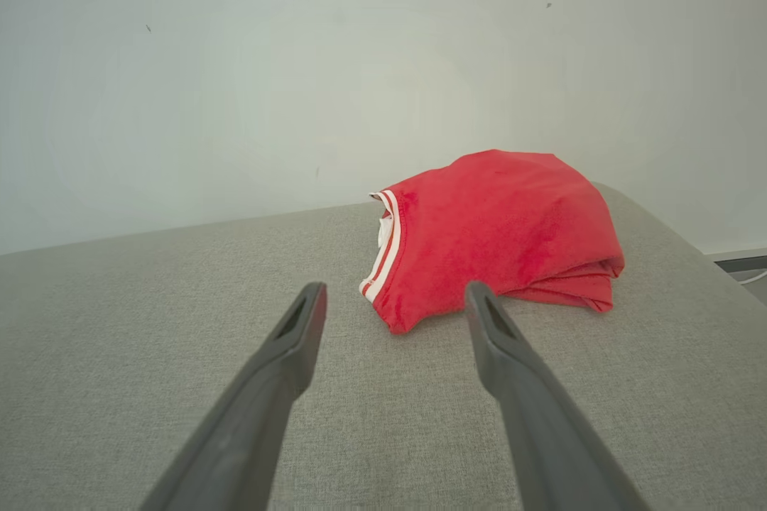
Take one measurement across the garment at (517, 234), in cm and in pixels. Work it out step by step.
Actual size ≈ 18.6 cm
Endpoints: (380, 249), (611, 224)
Apparent size = √((611 − 380)² + (249 − 224)²) = 232 px
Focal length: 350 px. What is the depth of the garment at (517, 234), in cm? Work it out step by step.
Depth = focal length × actual size / apparent size = 350 × 18.6 / 232 = 28.1 cm
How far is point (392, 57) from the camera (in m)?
0.511
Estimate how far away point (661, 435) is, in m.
0.200
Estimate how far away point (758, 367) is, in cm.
22.6
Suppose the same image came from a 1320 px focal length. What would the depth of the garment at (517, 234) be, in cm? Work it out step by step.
Depth = focal length × actual size / apparent size = 1320 × 18.6 / 232 = 105.8 cm
